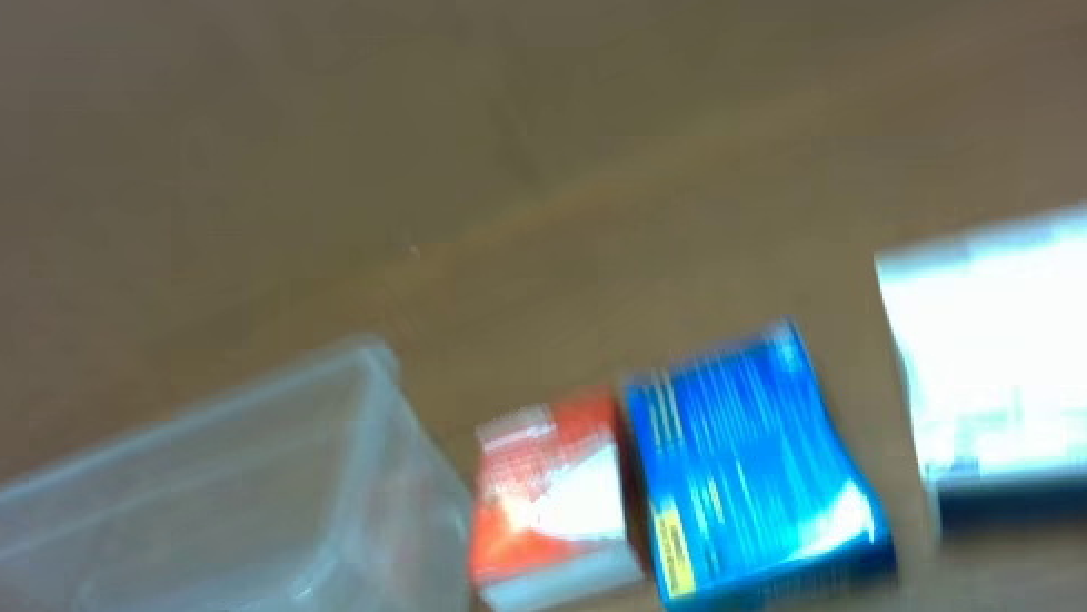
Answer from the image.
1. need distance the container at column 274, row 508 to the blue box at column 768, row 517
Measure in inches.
10.1 inches.
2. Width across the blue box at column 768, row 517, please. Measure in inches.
3.0 inches.
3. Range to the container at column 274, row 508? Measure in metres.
0.374 metres.
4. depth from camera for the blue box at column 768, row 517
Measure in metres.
0.259 metres.
